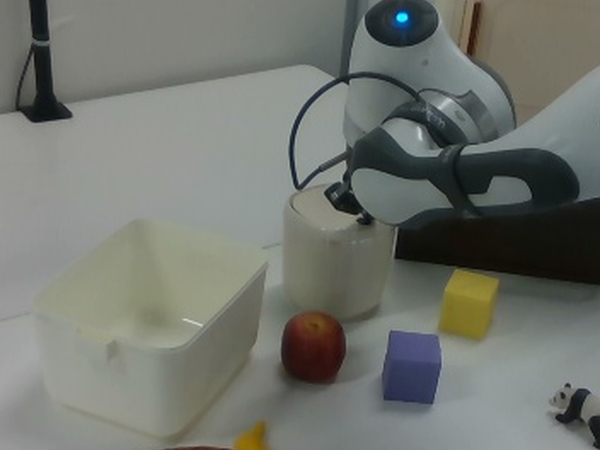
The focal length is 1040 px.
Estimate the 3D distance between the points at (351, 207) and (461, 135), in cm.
27.9
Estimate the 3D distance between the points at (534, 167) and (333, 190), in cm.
40.8
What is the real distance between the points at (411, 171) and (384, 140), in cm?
5.0
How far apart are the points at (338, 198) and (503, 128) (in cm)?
26.2
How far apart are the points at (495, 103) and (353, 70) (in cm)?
14.3
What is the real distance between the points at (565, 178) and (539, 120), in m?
0.054
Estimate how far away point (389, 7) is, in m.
0.981
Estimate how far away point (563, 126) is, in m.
0.815
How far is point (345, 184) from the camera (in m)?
1.195
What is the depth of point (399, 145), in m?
0.947
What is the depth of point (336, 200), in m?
1.197
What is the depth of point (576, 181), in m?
0.826
